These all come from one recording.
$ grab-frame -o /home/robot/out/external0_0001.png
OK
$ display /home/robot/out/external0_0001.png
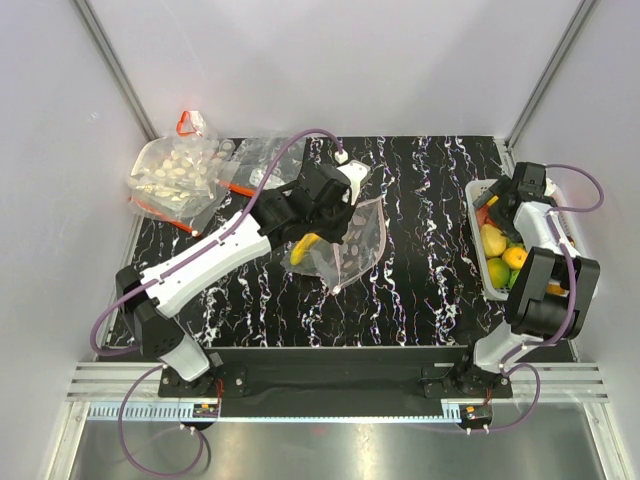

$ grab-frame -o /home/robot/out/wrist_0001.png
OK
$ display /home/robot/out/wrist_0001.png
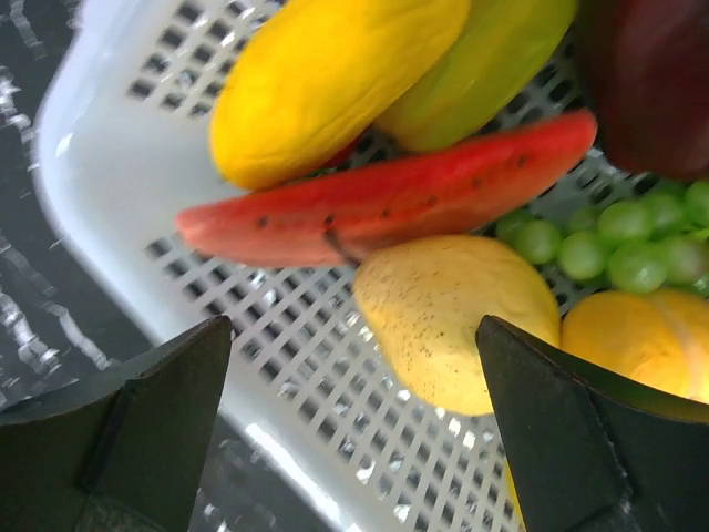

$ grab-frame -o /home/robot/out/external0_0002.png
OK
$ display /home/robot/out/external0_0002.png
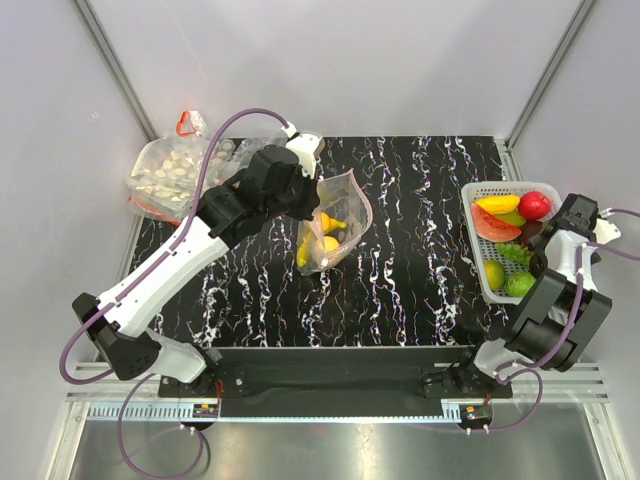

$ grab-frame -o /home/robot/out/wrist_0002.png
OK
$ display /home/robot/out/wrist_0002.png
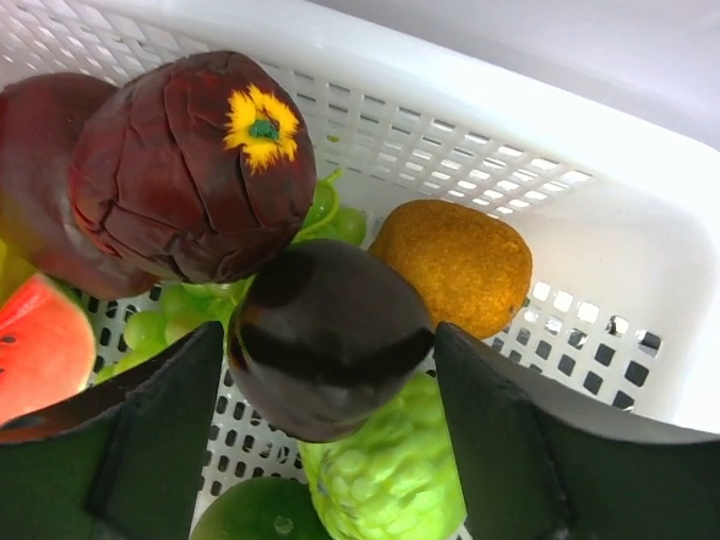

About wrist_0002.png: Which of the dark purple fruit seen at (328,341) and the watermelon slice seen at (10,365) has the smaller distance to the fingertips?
closer: the dark purple fruit

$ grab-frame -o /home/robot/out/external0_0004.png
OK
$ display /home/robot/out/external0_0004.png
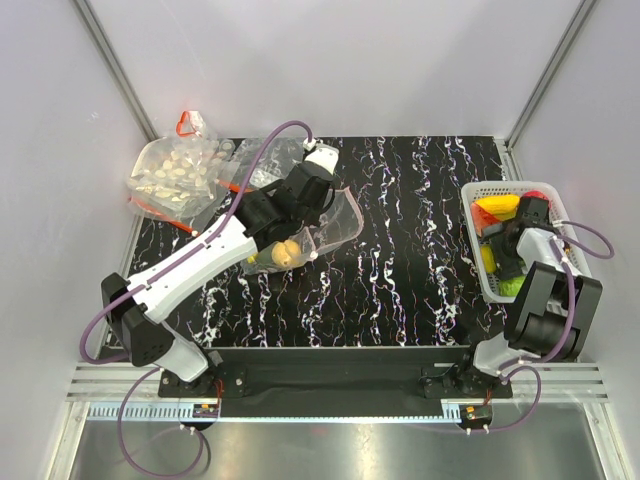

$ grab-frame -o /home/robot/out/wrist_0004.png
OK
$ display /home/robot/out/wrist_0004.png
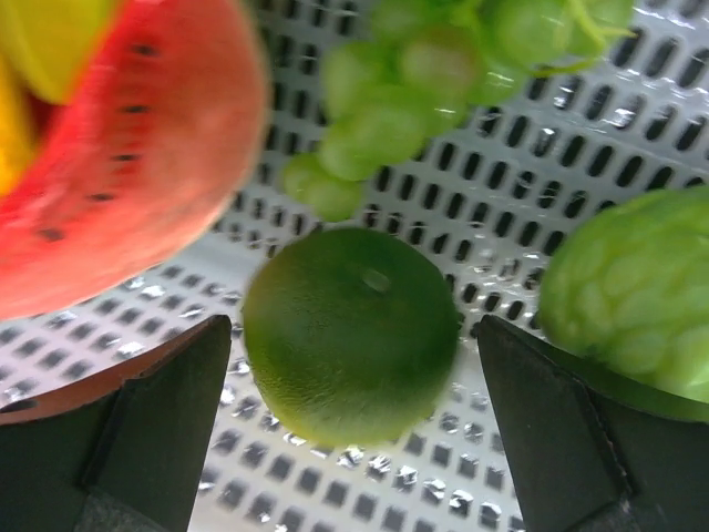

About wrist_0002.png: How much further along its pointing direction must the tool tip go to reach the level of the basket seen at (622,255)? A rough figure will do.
Roughly 2 cm ahead of the tips.

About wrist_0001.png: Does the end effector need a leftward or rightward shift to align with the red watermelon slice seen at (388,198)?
My answer: right.

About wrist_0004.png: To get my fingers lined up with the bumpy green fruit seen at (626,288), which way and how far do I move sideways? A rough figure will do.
About 6 cm right.

